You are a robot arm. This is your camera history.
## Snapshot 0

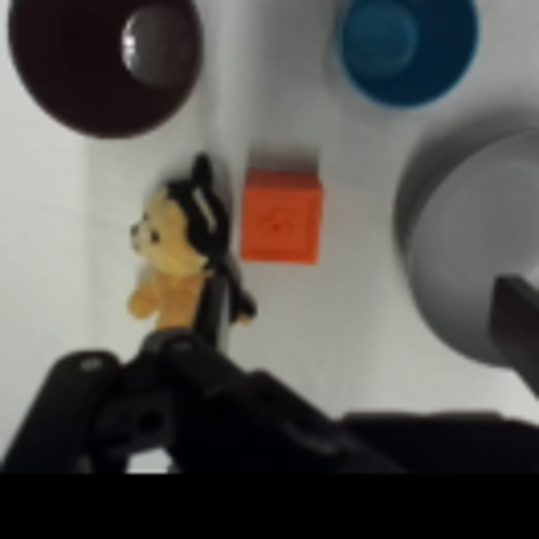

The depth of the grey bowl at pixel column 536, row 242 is 15 inches.
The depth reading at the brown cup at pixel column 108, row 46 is 13 inches.
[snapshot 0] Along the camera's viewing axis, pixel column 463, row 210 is 15 inches out.
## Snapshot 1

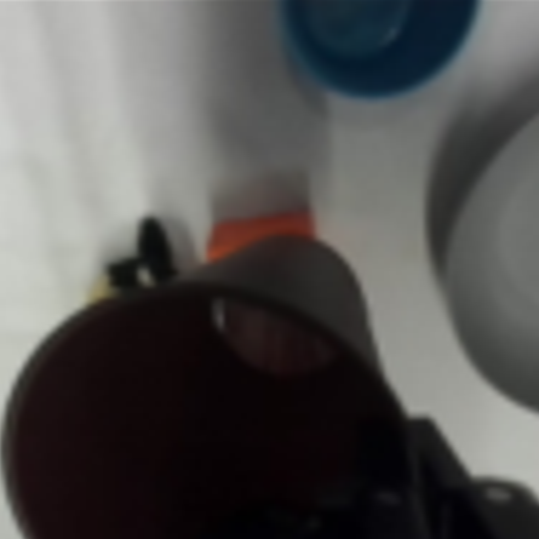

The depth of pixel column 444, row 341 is 16 inches.
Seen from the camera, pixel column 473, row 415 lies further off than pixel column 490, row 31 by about 2 inches.
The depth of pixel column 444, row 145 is 15 inches.
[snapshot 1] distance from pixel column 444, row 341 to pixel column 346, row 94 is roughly 7 inches
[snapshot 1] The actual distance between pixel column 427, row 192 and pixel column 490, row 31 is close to 3 inches.
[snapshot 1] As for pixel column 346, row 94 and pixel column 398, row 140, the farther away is pixel column 398, row 140.
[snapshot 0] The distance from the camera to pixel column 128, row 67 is 14 inches.
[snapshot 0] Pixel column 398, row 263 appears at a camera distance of 16 inches.
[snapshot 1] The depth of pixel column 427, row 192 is 15 inches.
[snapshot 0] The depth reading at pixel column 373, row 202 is 15 inches.
